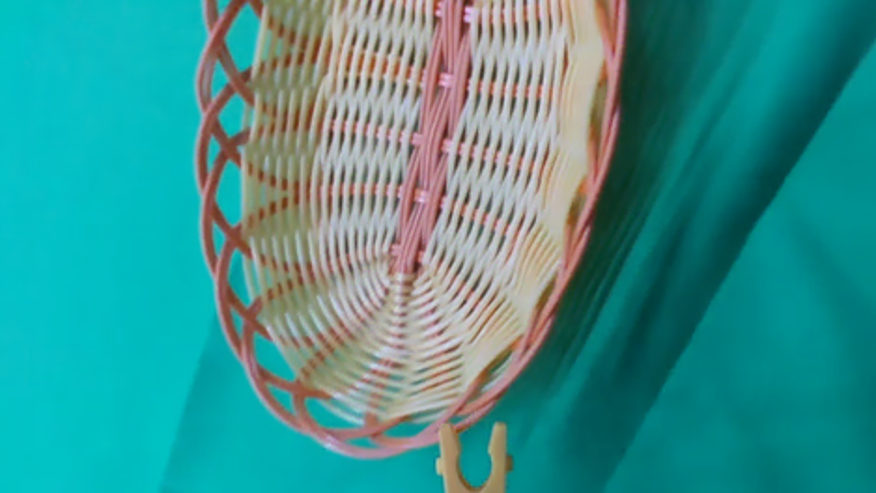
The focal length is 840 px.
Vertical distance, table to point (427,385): 0.02 meters
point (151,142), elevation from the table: 0.00 meters
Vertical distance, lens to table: 0.26 meters
